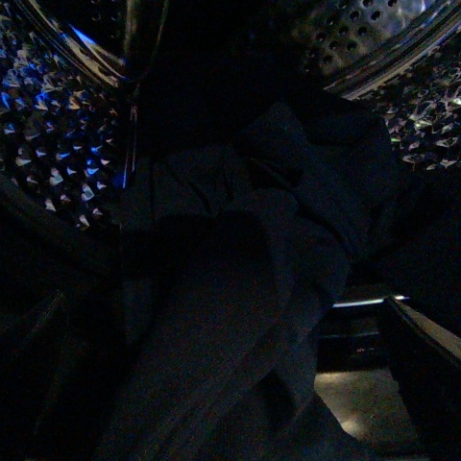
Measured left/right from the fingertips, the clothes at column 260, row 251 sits 0.9 inches right.
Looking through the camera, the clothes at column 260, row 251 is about 6.3 inches away.
